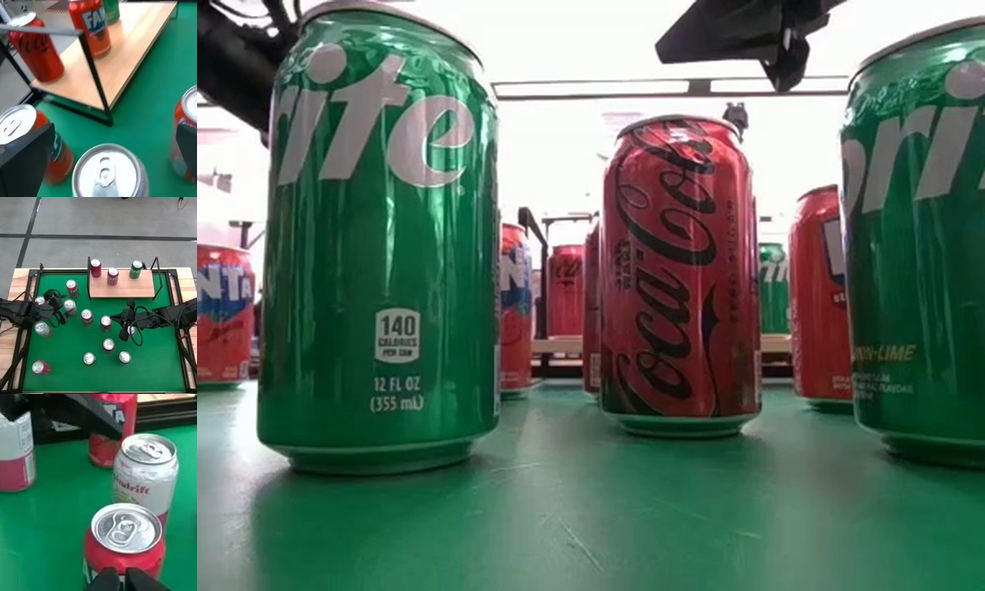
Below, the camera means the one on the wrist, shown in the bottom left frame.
From the viewpoint of this photo, the spot at pixel column 27, row 578 is 37.8 centimetres away.
For the spot at pixel column 88, row 507 versus the spot at pixel column 98, row 577, the deeper object is the spot at pixel column 88, row 507.
The spot at pixel column 72, row 486 is at a depth of 50.4 centimetres.
